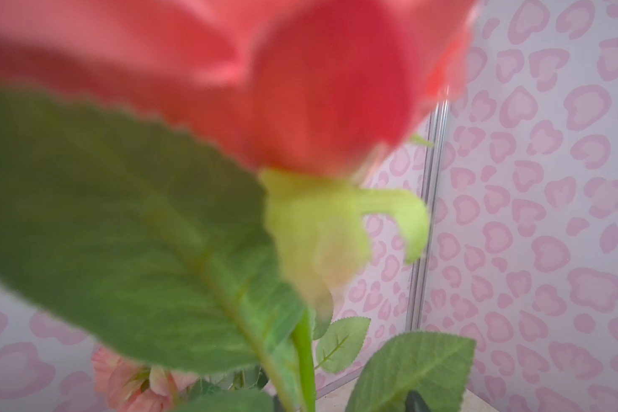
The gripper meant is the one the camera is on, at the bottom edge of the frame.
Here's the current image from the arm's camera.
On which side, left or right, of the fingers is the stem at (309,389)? left
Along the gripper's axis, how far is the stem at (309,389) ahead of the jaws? 0.9 cm
